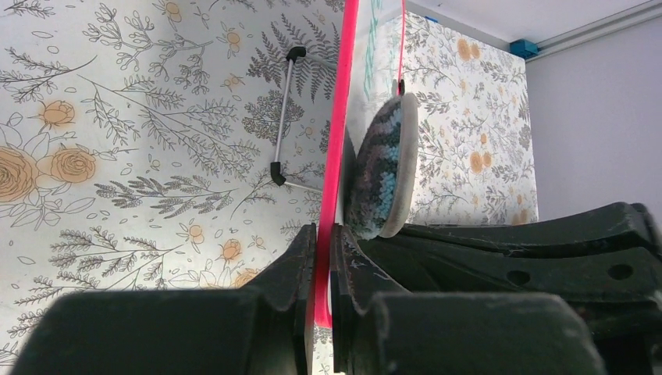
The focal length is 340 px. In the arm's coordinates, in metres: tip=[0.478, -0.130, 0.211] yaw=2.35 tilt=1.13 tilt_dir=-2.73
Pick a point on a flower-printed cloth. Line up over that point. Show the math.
Flower-printed cloth: at (145, 206)
Spot straight below the gripper: (197, 233)
Gap right in the picture ≈ -0.044 m
Gap up in the picture ≈ 0.022 m
Picture right, in the arm's axes = (cos(yaw), sin(yaw)) = (cos(2.35), sin(2.35)) = (-0.703, 0.711)
Picture up, in the arm's axes = (-sin(yaw), cos(yaw)) = (-0.711, -0.703)
Move = gap right × picture right + gap up × picture up = -0.044 × (-0.703, 0.711) + 0.022 × (-0.711, -0.703) = (0.015, -0.047) m
Target = tip + move = (0.478, -0.130) + (0.015, -0.047) = (0.493, -0.177) m
Distance to move = √(0.015² + (-0.047)²) = 0.049 m
Lined up before the move (within 0.02 m)? 0.049 ≥ 0.02, so no
